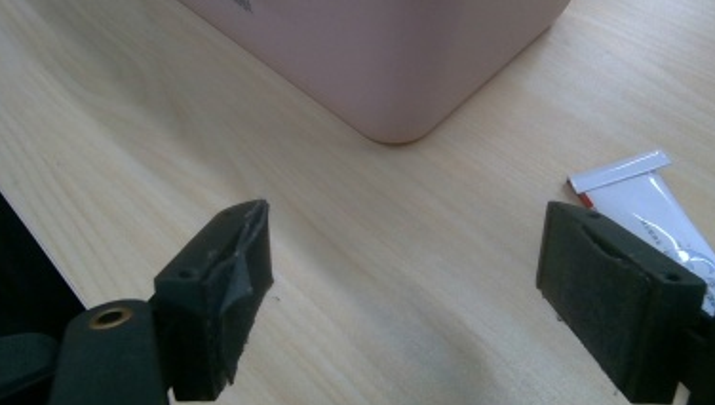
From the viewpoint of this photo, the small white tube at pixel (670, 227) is 14.4cm away.
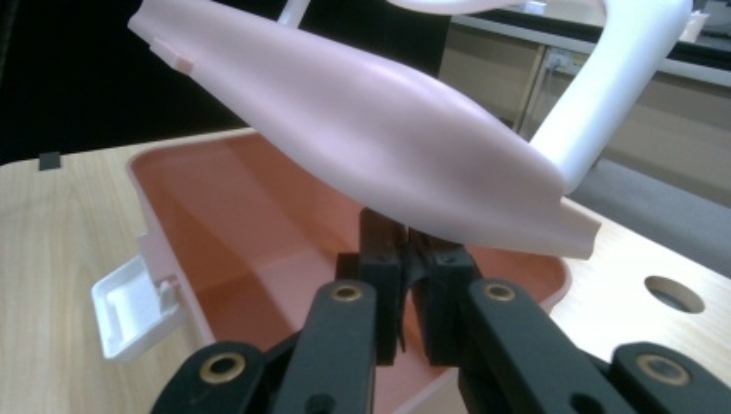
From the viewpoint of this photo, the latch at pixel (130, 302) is 16.0cm away.
